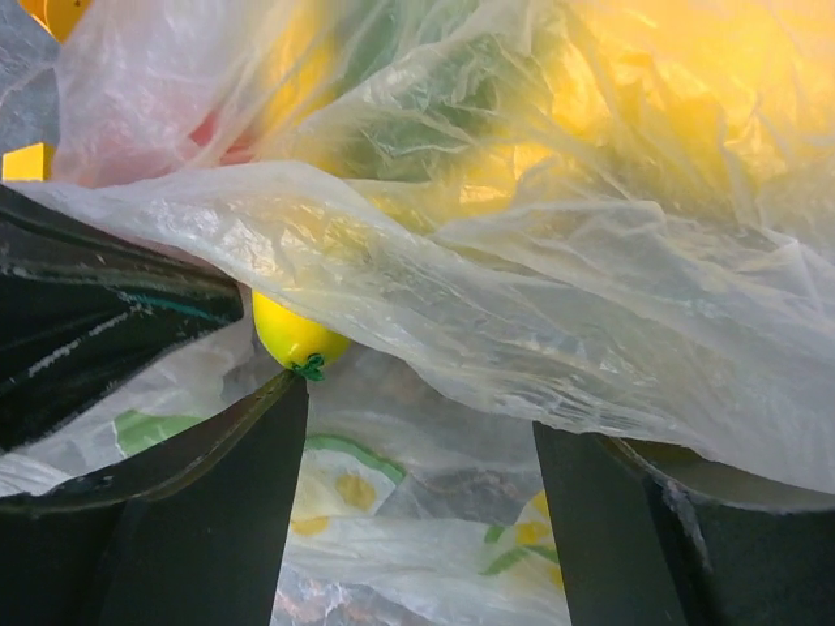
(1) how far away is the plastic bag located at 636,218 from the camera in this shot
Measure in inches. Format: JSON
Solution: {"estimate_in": 7.3}
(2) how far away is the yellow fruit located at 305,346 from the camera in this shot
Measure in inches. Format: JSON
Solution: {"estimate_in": 5.5}
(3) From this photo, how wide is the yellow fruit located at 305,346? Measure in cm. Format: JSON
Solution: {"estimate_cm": 1.3}
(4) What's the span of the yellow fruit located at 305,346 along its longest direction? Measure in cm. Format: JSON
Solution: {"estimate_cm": 2.2}
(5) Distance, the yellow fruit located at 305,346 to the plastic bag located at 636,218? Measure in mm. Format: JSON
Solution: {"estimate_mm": 117}
